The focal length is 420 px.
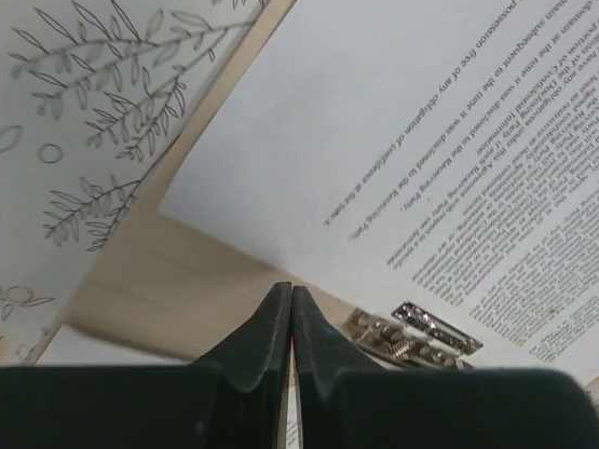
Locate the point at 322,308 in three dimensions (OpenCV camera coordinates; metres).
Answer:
(0.010, 0.036, 0.182)

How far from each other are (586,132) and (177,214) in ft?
0.523

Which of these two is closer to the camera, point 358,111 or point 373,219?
point 358,111

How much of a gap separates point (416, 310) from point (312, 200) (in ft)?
0.272

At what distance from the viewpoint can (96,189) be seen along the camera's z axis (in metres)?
0.131

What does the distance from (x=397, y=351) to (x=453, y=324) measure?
0.031m

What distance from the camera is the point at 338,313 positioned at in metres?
0.186

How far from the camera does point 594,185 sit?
18.2cm

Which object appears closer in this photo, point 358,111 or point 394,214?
point 358,111

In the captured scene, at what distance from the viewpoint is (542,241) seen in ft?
0.633

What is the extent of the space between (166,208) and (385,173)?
0.077 metres

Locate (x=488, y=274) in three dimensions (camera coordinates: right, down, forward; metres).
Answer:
(0.088, 0.023, 0.196)

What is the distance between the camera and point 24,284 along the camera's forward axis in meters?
0.142

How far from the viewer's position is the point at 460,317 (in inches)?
8.15

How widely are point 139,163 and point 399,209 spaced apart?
3.74 inches

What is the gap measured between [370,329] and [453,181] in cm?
7.8

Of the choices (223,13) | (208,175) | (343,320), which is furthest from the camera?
(343,320)

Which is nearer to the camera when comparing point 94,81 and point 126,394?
point 126,394

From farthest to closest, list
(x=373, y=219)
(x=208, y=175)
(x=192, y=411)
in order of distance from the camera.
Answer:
(x=373, y=219) → (x=208, y=175) → (x=192, y=411)

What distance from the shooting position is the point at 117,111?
0.121 meters

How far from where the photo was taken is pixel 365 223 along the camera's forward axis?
0.163 meters

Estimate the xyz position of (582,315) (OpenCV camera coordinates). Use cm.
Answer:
(15.7, 5.1, 23.2)

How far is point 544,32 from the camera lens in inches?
5.59
